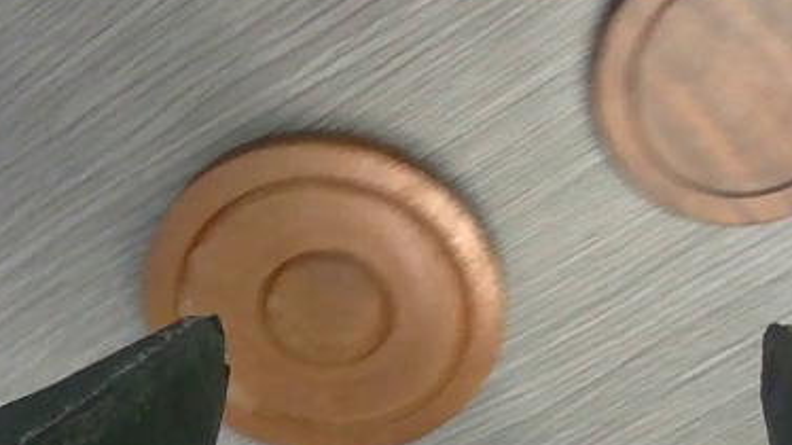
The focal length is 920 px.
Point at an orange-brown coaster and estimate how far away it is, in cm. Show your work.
Position in the image: (322, 244)
Edges: (224, 159), (434, 427)
Span in pixels = √((434 - 224)² + (427 - 159)²) = 340 px
Actual span ≈ 10.8 cm
Distance from the camera = focal length × actual span / span in pixels = 920 × 10.8 / 340 = 29.2 cm
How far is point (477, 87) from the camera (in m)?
0.262
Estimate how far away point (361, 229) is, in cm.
26.9
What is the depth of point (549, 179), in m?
0.274
